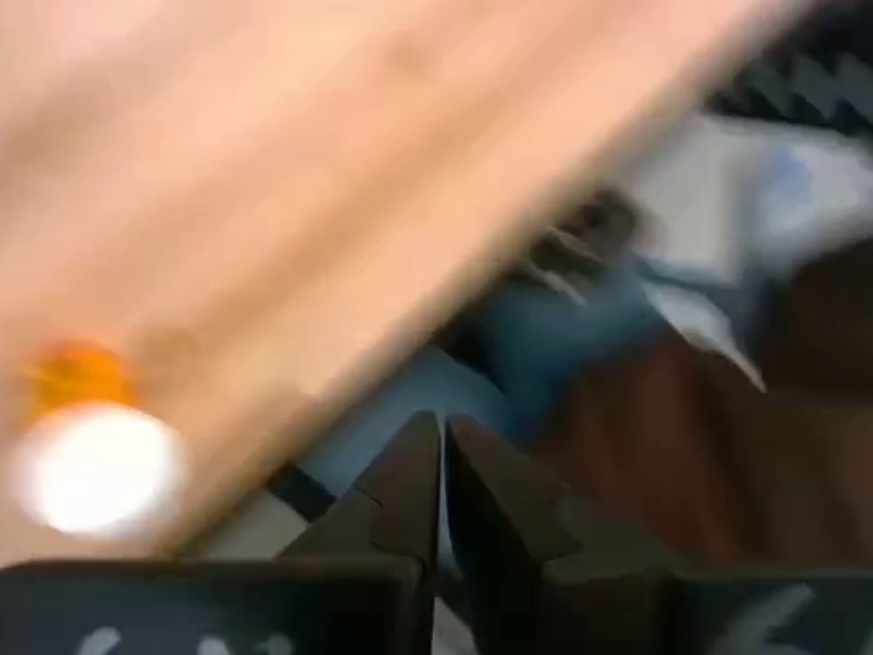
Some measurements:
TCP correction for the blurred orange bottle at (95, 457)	0.10 meters to the left; 0.04 meters down
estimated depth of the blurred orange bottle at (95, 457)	0.18 meters
